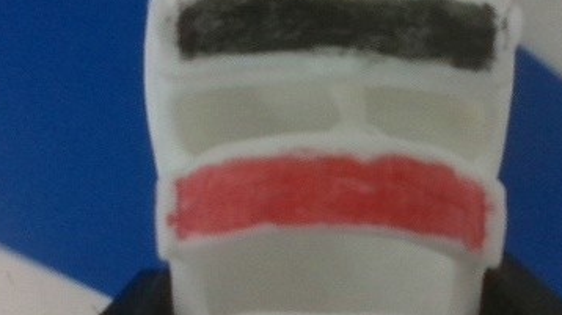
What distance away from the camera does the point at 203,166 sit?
92 mm

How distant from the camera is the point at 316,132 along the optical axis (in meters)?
0.09

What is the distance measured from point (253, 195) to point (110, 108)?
7.9 cm

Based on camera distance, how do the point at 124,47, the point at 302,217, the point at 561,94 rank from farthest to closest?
the point at 561,94, the point at 124,47, the point at 302,217

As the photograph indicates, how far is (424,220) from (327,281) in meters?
0.01

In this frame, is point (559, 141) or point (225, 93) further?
point (559, 141)

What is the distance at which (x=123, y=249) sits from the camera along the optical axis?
0.17 m

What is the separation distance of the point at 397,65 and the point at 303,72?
0.01m

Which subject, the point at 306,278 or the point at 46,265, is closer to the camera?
the point at 306,278

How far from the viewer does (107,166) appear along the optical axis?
163 millimetres

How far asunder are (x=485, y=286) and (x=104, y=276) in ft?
0.32

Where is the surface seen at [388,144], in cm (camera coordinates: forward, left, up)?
(8.8, -1.3, 0.2)

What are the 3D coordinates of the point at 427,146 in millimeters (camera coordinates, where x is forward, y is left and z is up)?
(92, -19, 1)

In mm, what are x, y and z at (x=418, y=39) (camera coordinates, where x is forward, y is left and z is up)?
(90, -17, 15)

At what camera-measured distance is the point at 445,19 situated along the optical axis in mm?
90

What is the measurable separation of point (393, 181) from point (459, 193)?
11mm

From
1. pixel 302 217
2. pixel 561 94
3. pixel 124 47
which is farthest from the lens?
pixel 561 94

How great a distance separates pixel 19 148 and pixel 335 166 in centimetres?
9.5

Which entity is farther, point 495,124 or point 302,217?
point 495,124

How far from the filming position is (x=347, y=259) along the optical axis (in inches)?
3.49

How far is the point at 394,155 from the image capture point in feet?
0.29

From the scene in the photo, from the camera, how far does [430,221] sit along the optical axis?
0.296ft

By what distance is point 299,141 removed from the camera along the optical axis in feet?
0.29
